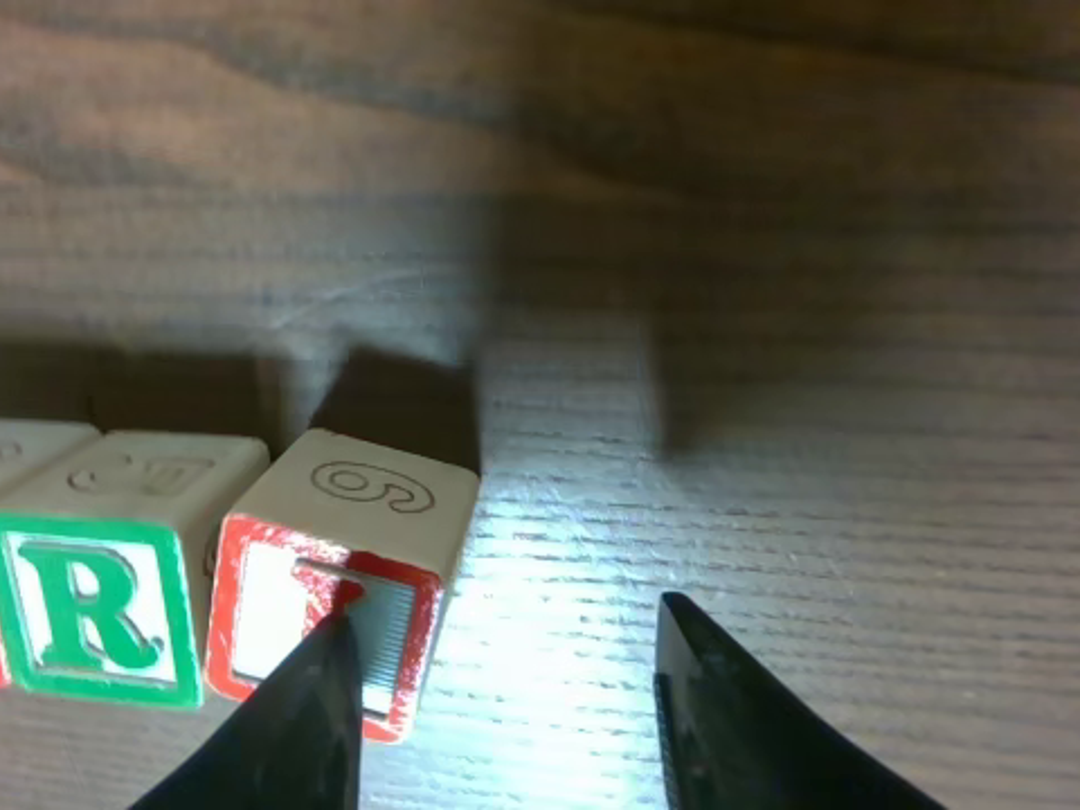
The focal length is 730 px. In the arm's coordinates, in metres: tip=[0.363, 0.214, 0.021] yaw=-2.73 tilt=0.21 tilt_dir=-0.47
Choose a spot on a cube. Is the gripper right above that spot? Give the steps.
Cube: at (100, 536)
Spot straight below the gripper: (509, 563)
Offset right in the image ≈ -0.051 m
Offset up in the image ≈ 0.016 m
Image right, in the arm's axes = (cos(yaw), sin(yaw)) = (cos(-2.73), sin(-2.73)) = (-0.916, -0.400)
Image up, in the arm's axes = (-sin(yaw), cos(yaw)) = (0.400, -0.916)
Move = offset right × image right + offset up × image up = -0.051 × (-0.916, -0.400) + 0.016 × (0.400, -0.916) = (0.053, 0.006) m
New position = tip + move = (0.363, 0.214) + (0.053, 0.006) = (0.416, 0.220) m
Length of the move = √(0.053² + 0.006²) = 0.053 m
Lined up (within 0.02 m)? 0.053 ≥ 0.02, so no
